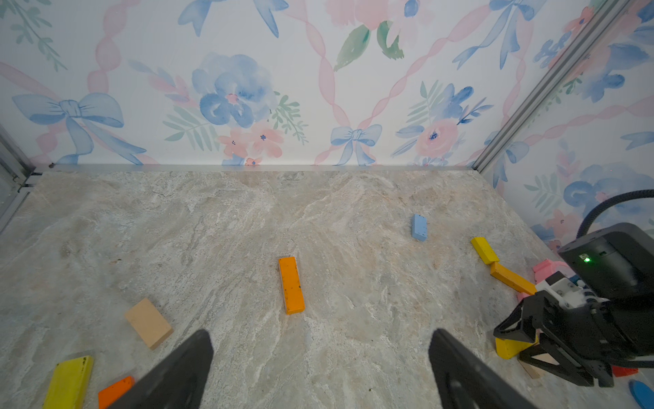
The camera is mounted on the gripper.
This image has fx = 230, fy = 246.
To push the bare wood block at x=144, y=317 off the farther of the photo's left and right edges, which side of it do I poke, left or right?
left
If the wrist camera rolled 180 degrees about its lens axis, on which side of the yellow block at x=482, y=247 would the bare wood block at x=144, y=317 appear, left or right?
right
Sweeping your eyes across the image from left to right, which do you reach first, the yellow block at x=482, y=247 or the orange painted wooden block at x=294, y=300?
the orange painted wooden block
If y grows downward from the top of the photo, does the yellow block at x=482, y=247 have a smaller y than the bare wood block at x=144, y=317?
yes
For an observer way out past the yellow block at x=482, y=247 and the orange painted wooden block at x=294, y=300, facing the camera, which would be the background object, the yellow block at x=482, y=247 or the orange painted wooden block at x=294, y=300?
the orange painted wooden block
In a depth map where nearer surfaces are rendered brighter, which of the yellow block at x=482, y=247 or the orange painted wooden block at x=294, y=300 would appear brighter?
the orange painted wooden block
